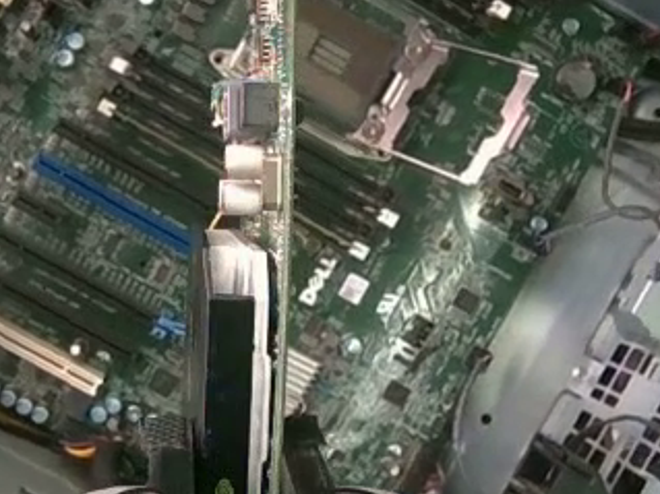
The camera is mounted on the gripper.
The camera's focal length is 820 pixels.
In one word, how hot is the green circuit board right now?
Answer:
Unknown
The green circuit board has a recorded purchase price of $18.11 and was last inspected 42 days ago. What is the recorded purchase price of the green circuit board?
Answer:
$18.11
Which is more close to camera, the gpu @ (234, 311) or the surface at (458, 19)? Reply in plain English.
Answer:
The gpu @ (234, 311) is nearer.
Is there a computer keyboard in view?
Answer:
No, there isn't.
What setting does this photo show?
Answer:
The inside of a computer
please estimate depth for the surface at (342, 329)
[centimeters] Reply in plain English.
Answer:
That's 41.7 centimeters.
